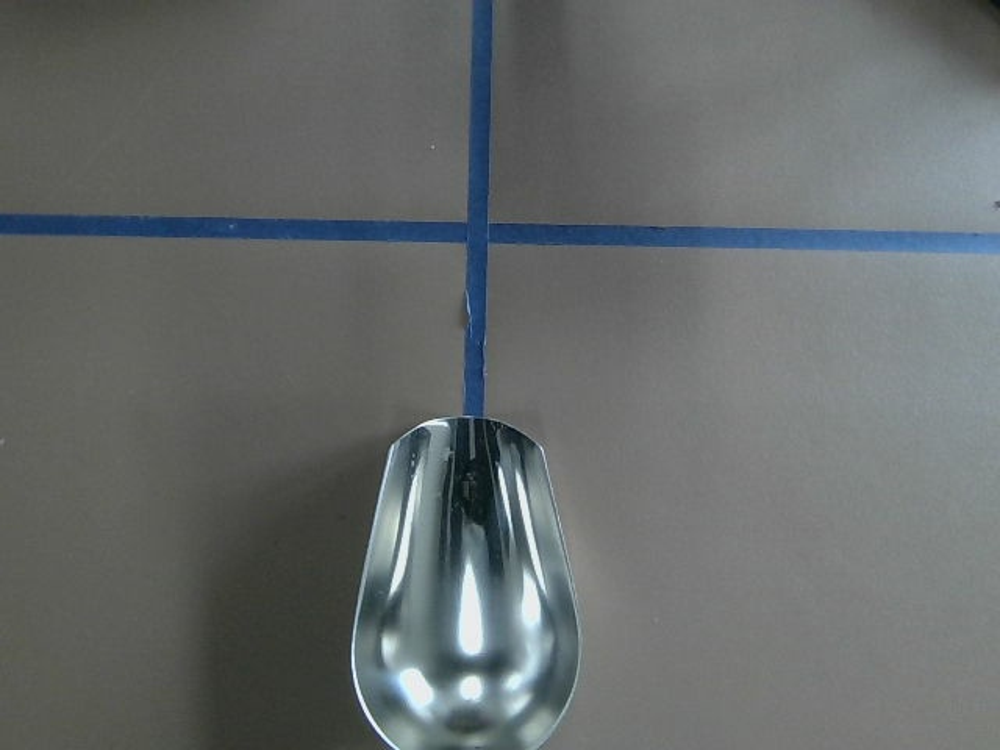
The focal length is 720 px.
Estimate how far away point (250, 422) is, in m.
0.346
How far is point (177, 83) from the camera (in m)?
0.348
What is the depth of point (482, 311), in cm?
34.9
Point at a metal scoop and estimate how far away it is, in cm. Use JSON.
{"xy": [466, 632], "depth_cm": 31.9}
